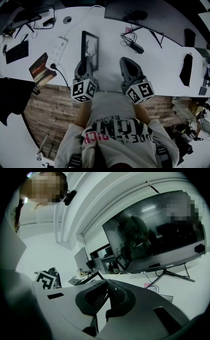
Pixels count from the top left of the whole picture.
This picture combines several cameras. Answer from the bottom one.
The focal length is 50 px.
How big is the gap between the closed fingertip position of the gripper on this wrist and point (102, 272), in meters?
0.57

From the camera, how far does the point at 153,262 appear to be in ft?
0.63

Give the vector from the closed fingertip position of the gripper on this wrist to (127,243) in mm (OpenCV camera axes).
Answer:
(114, -115, 142)

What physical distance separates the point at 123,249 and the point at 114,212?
706 millimetres

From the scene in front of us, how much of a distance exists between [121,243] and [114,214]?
65.5 cm

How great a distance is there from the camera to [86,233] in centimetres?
112.0

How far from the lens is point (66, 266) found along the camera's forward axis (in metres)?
1.36

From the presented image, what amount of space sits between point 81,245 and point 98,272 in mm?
1119

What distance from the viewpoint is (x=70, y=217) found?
2.596 ft

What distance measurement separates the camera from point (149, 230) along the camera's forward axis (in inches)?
6.54

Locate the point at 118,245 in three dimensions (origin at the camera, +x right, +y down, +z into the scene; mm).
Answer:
(66, -60, 282)

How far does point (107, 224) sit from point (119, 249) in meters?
0.17

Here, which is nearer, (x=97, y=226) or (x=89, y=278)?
(x=89, y=278)

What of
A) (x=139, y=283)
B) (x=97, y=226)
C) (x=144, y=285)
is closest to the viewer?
(x=144, y=285)

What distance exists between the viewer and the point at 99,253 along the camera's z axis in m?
1.11

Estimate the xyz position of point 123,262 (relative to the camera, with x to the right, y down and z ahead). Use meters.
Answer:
(0.100, 0.046, 0.297)

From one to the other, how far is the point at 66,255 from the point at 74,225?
3.399 feet

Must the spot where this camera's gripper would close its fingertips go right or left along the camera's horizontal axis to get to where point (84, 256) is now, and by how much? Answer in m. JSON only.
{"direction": "left", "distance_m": 0.303}

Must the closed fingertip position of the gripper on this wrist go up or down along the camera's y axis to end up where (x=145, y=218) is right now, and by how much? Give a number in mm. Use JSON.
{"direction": "up", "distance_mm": 219}

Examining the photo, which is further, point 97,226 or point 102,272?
point 97,226

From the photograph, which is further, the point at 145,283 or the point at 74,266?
the point at 74,266

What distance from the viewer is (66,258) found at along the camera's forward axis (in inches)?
55.47

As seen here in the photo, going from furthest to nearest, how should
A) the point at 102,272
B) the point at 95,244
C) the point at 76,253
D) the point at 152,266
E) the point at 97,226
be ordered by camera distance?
the point at 76,253, the point at 95,244, the point at 97,226, the point at 102,272, the point at 152,266

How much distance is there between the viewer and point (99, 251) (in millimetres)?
1102

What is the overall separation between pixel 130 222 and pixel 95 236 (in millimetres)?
884

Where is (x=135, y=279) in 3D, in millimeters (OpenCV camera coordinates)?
(219, 184, 336)

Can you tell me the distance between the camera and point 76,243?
1.17 m
